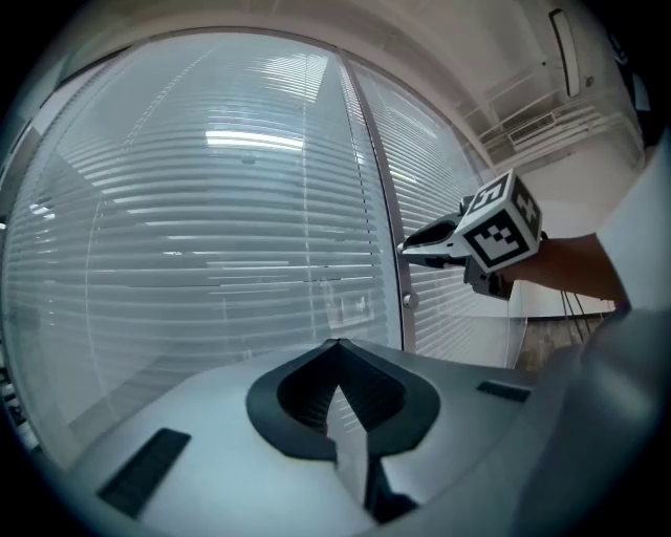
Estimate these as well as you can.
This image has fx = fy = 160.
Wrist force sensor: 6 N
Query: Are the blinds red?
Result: No, they're white.
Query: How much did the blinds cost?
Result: Can't tell from the photo.
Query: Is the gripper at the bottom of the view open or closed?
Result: Its fingers appear to be closed together.
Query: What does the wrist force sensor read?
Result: 6 N.
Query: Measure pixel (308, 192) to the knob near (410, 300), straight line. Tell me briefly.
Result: Looks like 253 mm.
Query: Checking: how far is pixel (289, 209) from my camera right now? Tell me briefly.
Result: It's roughly 222 mm from the lens.
